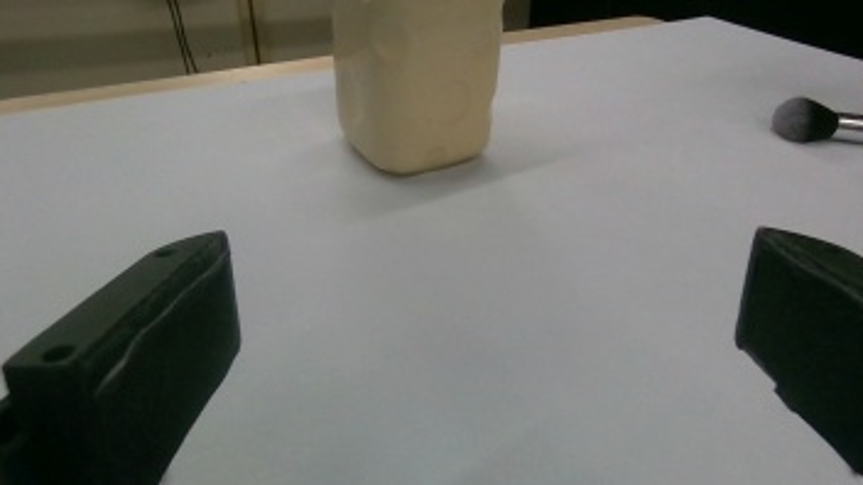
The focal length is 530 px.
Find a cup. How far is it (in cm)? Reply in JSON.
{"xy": [413, 60], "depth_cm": 27.6}
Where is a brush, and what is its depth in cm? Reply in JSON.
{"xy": [847, 123], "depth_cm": 38.1}
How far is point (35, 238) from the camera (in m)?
0.260
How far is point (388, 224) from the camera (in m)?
0.282
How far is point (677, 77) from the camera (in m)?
0.495
